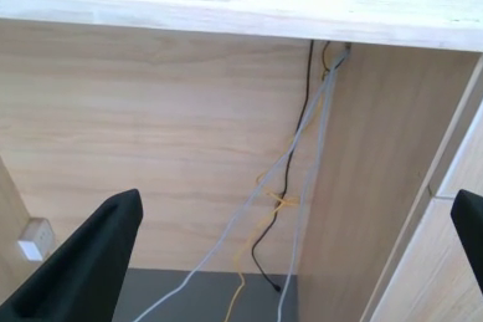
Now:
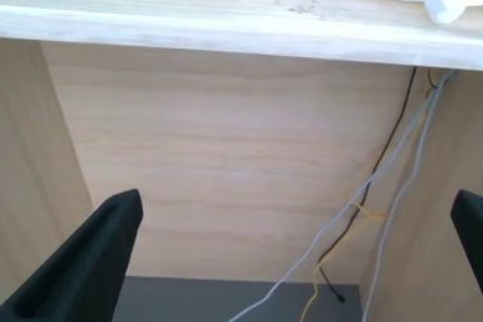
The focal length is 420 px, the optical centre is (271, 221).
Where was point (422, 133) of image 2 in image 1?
[327, 119]
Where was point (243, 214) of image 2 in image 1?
[169, 202]
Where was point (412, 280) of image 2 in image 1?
[320, 267]
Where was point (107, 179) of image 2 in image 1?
[28, 167]
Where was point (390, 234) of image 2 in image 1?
[311, 222]
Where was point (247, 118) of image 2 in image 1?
[155, 104]
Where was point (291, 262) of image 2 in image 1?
[224, 252]
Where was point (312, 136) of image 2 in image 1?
[222, 122]
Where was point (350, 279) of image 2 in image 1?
[281, 268]
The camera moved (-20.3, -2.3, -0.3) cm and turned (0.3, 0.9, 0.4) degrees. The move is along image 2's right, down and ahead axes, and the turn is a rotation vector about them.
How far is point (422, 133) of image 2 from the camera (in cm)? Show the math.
In image 1: (327, 119)
Lens distortion: small
Without the rotation = (327, 119) rotated by (-0.3, -0.9, -0.4) degrees = (320, 121)
Shift in x = 320 − 422 = -102 px
Pixels from centre = 320 − 271 = 49 px
Depth = (focal length × move right − pixels from centre × move ahead) / shift = (420 × (-20.3) − 49 × (-0.3)) / (-102) = (-8526 − (-14.7)) / (-102) = -8511.3 / (-102) = 83.4 cm
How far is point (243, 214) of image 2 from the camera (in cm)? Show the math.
In image 1: (169, 202)
Lens distortion: small
Without the rotation = (169, 202) rotated by (-0.3, -0.9, -0.4) degrees = (162, 205)
Shift in x = 162 − 243 = -81 px
Pixels from centre = 162 − 271 = -109 px
Depth = (focal length × move right − pixels from centre × move ahead) / shift = (420 × (-20.3) − (-109) × (-0.3)) / (-81) = (-8526 − 32.7) / (-81) = -8558.7 / (-81) = 105.7 cm
